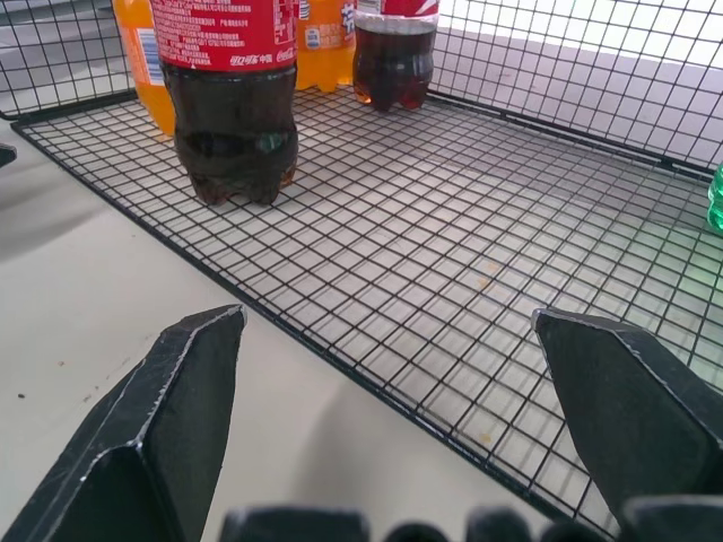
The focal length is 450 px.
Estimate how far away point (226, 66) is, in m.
0.19
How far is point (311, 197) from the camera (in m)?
0.25
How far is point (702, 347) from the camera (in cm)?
17.6
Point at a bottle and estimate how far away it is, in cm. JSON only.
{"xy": [227, 53], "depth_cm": 18.8}
